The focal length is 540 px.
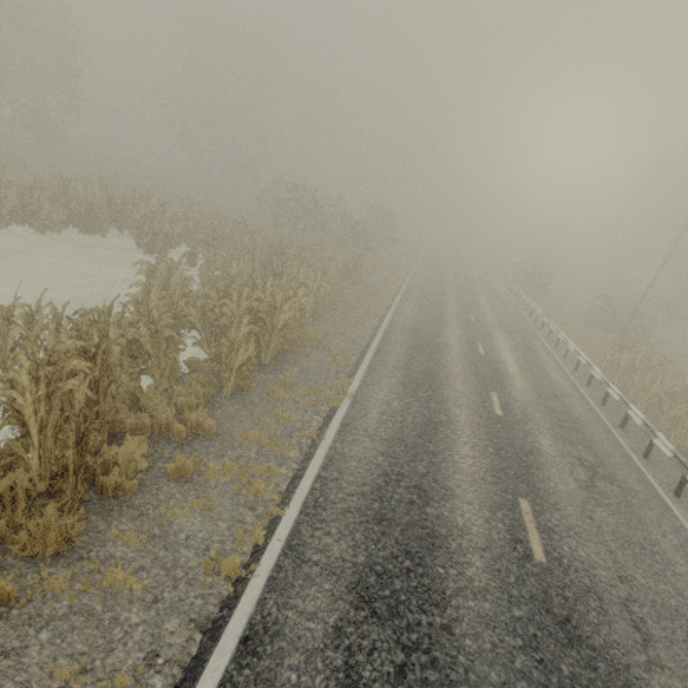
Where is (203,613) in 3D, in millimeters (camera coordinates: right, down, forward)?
(-1485, 2846, 5595)

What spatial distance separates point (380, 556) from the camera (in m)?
6.98

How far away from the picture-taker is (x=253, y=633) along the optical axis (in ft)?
17.6

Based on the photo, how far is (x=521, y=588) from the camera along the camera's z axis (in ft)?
23.3

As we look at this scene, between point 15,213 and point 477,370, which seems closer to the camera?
point 477,370

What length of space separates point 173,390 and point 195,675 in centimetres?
629

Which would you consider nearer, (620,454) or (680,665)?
(680,665)

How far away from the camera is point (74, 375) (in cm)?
713

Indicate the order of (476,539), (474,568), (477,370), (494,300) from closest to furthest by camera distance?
(474,568), (476,539), (477,370), (494,300)

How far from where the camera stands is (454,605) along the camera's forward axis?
6452 millimetres

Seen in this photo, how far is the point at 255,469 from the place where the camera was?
847cm

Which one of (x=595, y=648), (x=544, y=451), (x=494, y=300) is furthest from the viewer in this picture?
(x=494, y=300)

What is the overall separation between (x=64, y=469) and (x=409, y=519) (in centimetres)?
474

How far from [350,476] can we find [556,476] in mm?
4751

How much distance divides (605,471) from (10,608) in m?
11.4

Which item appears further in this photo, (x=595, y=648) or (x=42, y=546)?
(x=595, y=648)

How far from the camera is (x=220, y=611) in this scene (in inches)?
222

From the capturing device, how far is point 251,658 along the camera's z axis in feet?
16.7

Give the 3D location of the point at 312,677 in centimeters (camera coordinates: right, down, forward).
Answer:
(-30, 316, 504)
